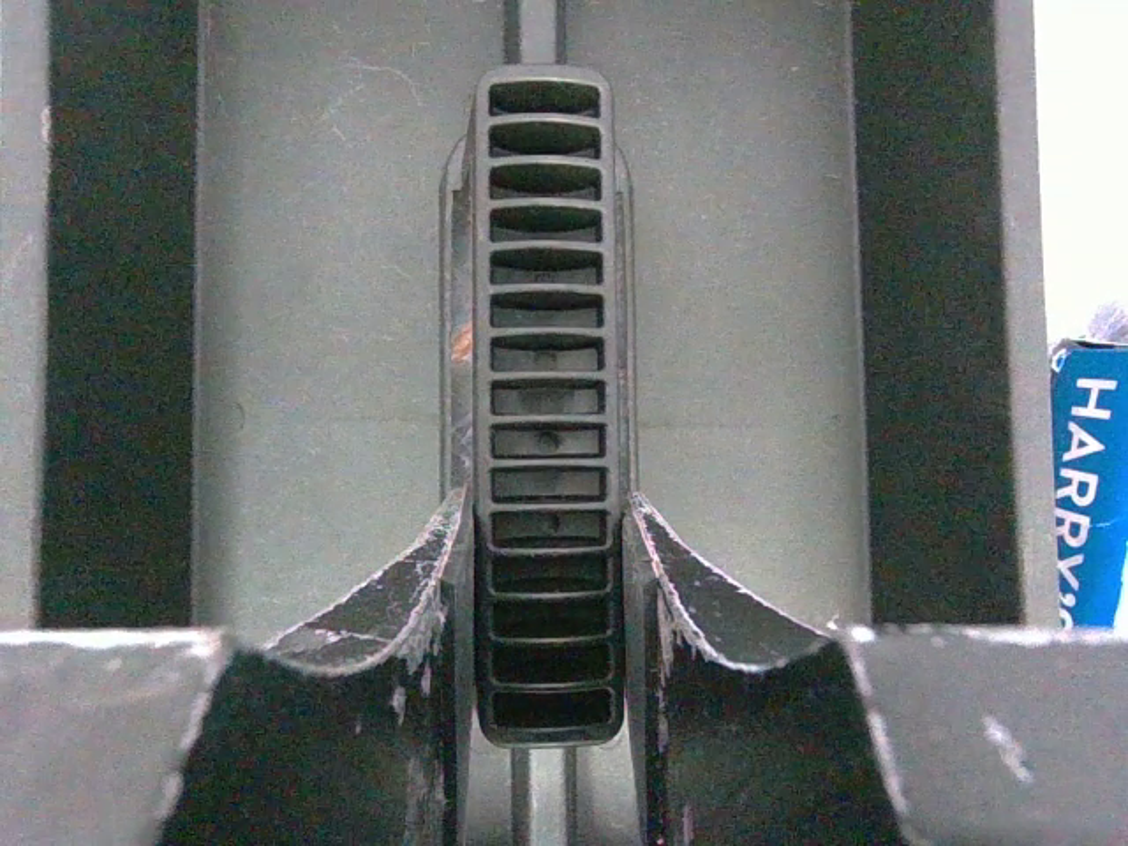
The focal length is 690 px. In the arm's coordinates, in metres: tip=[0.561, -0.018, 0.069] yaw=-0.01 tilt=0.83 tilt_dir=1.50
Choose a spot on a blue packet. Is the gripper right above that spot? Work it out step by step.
Blue packet: pixel (1091, 485)
Where the gripper would land: (551, 506)
Offset right in the image ≈ 0.152 m
Offset up in the image ≈ -0.002 m
Image right, in the arm's axes = (cos(yaw), sin(yaw)) = (cos(-0.01), sin(-0.01)) = (1.000, -0.010)
Image up, in the arm's axes = (-sin(yaw), cos(yaw)) = (0.010, 1.000)
Move = offset right × image right + offset up × image up = 0.152 × (1.000, -0.010) + (-0.002) × (0.010, 1.000) = (0.152, -0.004) m
New position = tip + move = (0.561, -0.018) + (0.152, -0.004) = (0.713, -0.022) m
Distance to move = √(0.152² + (-0.004)²) = 0.152 m
Lined up (within 0.02 m)? 0.152 ≥ 0.02, so no
